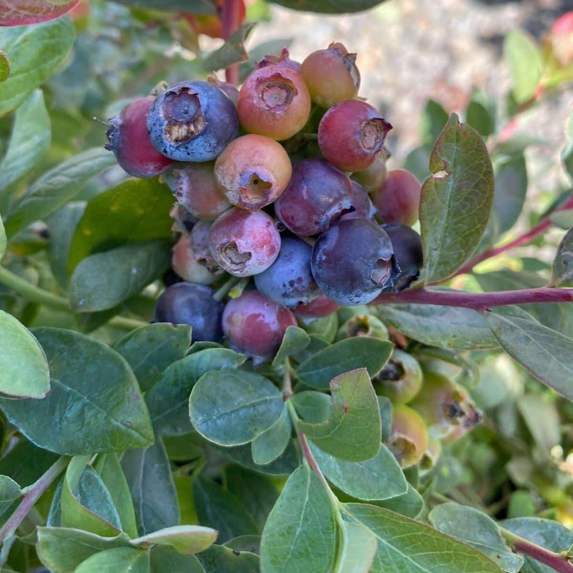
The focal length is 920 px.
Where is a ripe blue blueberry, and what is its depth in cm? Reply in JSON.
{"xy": [192, 121], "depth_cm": 14.5}
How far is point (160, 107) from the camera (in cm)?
14.7
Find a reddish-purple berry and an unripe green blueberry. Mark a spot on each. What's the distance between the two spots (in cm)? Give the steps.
Reddish-purple berry: at (244, 241), depth ≈ 14.7 cm
Unripe green blueberry: at (252, 171), depth ≈ 14.3 cm
Offset across the image ≈ 1.1 cm
Depth offset = 14.7 - 14.3 = 0.4 cm
Distance = sqrt(offset across the image^2 + depth offset^2) = sqrt(1.1^2 + 0.4^2) = 1.2 cm
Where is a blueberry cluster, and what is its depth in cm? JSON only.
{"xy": [274, 196], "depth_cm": 14.7}
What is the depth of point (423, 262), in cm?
16.0
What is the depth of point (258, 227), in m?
0.149
